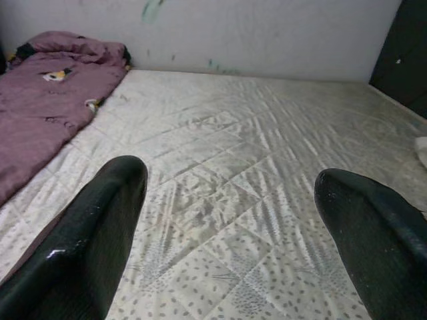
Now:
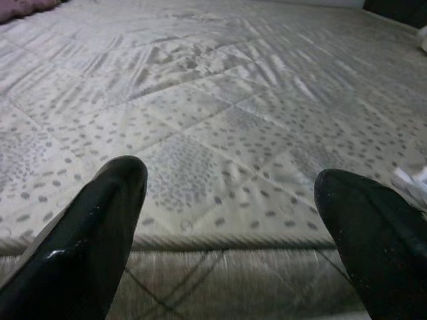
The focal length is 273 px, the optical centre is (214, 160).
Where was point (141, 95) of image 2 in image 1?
[169, 267]
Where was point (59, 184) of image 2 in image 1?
out of view
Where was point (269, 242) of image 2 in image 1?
out of view
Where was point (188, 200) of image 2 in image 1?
out of view
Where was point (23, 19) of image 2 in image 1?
[70, 142]
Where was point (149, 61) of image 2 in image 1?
[173, 209]
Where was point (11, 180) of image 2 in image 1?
out of view
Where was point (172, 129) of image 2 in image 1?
out of view
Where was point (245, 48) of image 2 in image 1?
[256, 175]
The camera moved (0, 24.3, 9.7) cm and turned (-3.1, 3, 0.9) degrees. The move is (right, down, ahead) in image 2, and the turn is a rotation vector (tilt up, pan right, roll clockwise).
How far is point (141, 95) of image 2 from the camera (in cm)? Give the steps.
Match in image 1: (169, 267)
Lens distortion: small
Corrected for the turn = (169, 267) rotated by (3.1, -3, -0.9) degrees = (157, 252)
Parallax in y = 252 − 95 = 157 px
Pixels from centre = 252 − 160 = 92 px
Depth = (focal length × move down − pixels from centre × move ahead) / parallax = (273 × 24.3 − 92 × 9.7) / 157 = (6633.9 − 892.4) / 157 = 5741.5 / 157 = 36.6 cm
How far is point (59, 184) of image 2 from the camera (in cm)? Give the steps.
Match in image 1: out of view, so can't triangulate
Depth by eye ≈ 22.4 cm
